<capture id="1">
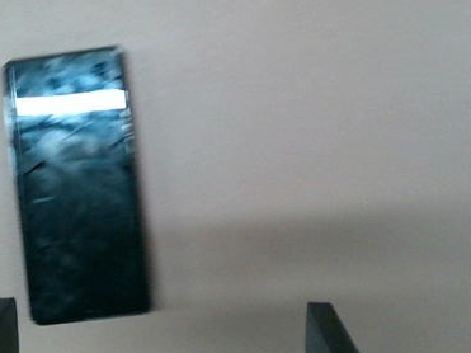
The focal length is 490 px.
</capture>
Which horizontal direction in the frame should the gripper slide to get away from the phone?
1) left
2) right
2) right
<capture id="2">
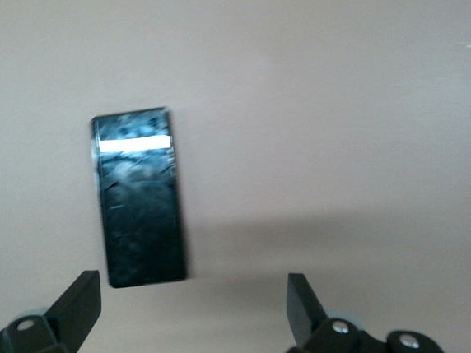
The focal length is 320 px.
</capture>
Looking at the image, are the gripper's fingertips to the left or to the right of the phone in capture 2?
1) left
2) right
2) right
